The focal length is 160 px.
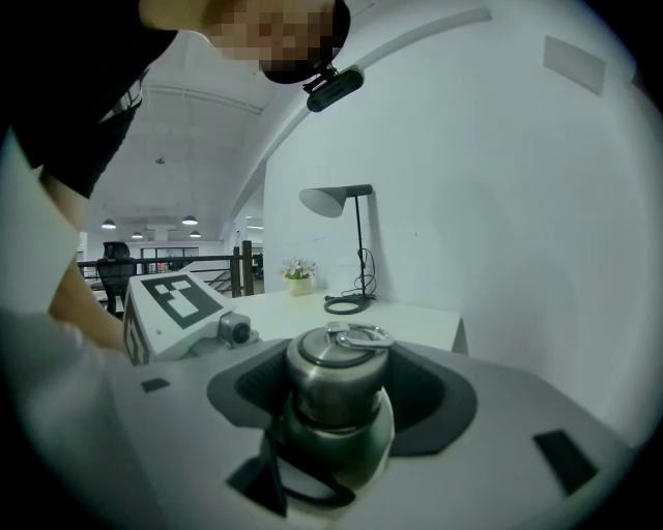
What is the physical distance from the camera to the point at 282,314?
1.606ft

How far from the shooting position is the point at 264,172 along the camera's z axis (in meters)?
1.947

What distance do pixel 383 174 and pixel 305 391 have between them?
696 mm

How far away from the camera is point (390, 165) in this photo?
0.546 metres

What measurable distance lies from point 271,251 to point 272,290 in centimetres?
38.7

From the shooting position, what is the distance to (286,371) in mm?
86

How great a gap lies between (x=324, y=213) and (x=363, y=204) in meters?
0.221

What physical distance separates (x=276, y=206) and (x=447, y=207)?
136.7 cm

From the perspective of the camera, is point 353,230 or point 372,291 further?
point 353,230

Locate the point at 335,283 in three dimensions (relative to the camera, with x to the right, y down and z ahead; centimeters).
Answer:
(-0.4, 10.4, 80.2)

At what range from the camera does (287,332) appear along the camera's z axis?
1.183 ft

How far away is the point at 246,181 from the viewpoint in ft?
7.373

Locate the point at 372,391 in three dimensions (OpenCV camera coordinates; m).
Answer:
(0.022, 0.079, 0.078)

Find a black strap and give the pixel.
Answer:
(300, 487)

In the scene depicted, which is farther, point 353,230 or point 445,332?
point 353,230

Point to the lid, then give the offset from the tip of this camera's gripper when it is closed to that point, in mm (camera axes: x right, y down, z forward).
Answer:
[334, 377], offset (6, 10, -32)

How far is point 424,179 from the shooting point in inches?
17.98

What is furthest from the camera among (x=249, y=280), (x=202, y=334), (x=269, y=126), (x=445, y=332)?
(x=249, y=280)

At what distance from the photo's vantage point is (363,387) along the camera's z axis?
7.5cm
